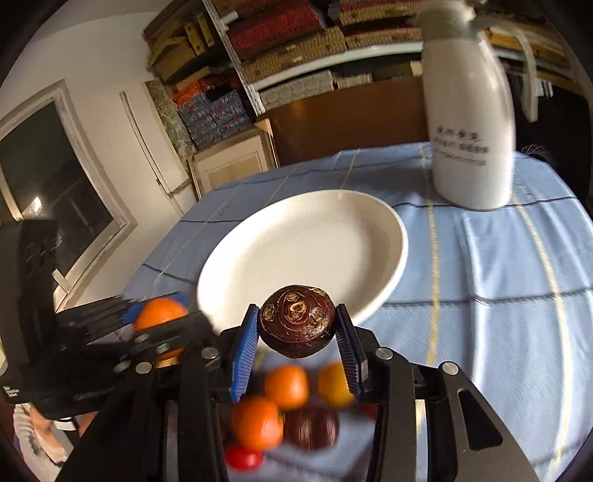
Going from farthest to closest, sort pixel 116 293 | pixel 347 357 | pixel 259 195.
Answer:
pixel 116 293 > pixel 259 195 > pixel 347 357

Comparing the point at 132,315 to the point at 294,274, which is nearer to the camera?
the point at 132,315

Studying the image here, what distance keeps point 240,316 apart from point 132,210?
50.75 inches

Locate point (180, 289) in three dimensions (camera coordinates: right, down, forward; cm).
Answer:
(-19.9, 6.2, 34.8)

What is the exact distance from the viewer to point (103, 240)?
98.3 centimetres

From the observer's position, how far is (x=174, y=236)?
524 millimetres

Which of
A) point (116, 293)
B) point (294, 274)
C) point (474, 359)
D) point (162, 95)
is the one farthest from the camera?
point (162, 95)

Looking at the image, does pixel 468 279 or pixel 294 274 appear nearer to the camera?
pixel 468 279

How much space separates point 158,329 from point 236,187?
22.23 inches

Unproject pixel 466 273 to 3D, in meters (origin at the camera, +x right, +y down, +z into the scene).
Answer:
(0.175, 0.022, 0.190)

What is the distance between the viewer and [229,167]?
1.241 m

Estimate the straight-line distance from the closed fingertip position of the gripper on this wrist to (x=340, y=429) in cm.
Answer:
10.6

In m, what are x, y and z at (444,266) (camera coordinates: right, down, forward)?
(0.157, 0.015, 0.209)

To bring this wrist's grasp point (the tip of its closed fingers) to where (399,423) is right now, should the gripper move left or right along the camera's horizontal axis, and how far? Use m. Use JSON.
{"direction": "right", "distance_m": 0.026}

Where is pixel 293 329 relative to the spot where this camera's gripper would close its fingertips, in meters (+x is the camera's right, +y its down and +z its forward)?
(-0.003, 0.000, -0.026)

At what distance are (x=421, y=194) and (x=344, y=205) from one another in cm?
12.9

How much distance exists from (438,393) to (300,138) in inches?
46.79

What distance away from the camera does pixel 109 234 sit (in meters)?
1.016

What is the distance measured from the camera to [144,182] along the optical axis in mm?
1130

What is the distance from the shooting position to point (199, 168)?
1319 mm

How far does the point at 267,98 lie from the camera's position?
1015 millimetres

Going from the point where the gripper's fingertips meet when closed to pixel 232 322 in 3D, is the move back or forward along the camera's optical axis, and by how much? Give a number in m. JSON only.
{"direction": "forward", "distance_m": 0.101}

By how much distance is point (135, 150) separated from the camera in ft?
3.391

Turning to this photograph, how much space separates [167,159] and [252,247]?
52.99 inches

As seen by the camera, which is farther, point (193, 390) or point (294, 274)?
point (294, 274)

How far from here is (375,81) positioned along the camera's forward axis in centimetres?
77.7

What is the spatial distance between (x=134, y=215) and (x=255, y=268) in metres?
1.236
